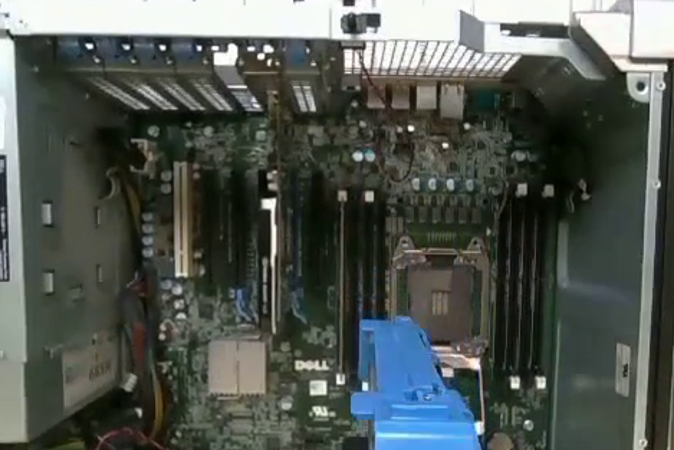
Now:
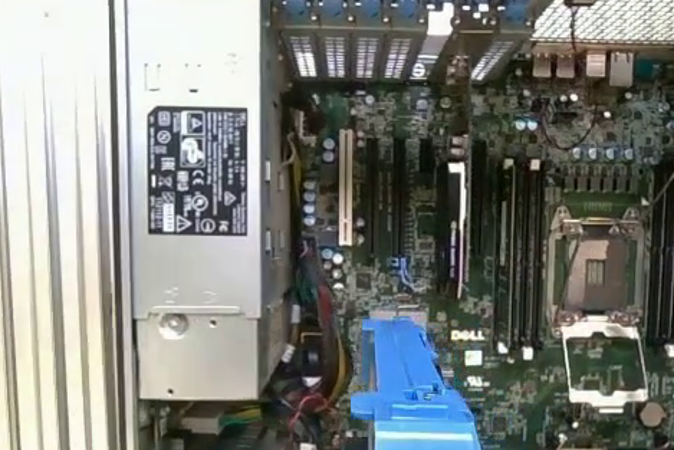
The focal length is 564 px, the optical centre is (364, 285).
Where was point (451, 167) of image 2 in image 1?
[265, 203]
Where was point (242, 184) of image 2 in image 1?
[3, 231]
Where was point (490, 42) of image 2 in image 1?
[285, 81]
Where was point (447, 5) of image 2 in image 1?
[231, 45]
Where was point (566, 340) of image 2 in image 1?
hidden
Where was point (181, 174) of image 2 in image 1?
out of view
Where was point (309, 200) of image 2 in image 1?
[147, 232]
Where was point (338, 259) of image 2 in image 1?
[177, 290]
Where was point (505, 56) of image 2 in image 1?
[317, 92]
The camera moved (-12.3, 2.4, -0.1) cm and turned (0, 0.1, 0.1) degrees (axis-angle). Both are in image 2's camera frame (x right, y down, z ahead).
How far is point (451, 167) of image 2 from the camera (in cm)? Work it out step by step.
Match in image 1: (265, 203)
Lens distortion: small
With the camera's turn undone = (265, 203) rotated by (0, -0.1, -0.1) degrees = (264, 203)
Disparity in x = 264 - 451 = -187 px
Pixels from centre = 264 - 364 = -100 px
Depth = (focal length * move right - pixels from centre * move ahead) / disparity = (564 * (-12.3) - (-100) * (-0.1)) / (-187) = (-6937.2 - 10) / (-187) = -6947.2 / (-187) = 37.2 cm
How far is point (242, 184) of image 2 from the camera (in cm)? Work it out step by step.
Match in image 1: (3, 231)
Lens distortion: small
With the camera's turn undone = (3, 231) rotated by (0, -0.1, -0.1) degrees = (2, 232)
Disparity in x = 2 - 242 = -240 px
Pixels from centre = 2 - 364 = -362 px
Depth = (focal length * move right - pixels from centre * move ahead) / disparity = (564 * (-12.3) - (-362) * (-0.1)) / (-240) = (-6937.2 - 36.2) / (-240) = -6973.4 / (-240) = 29.1 cm
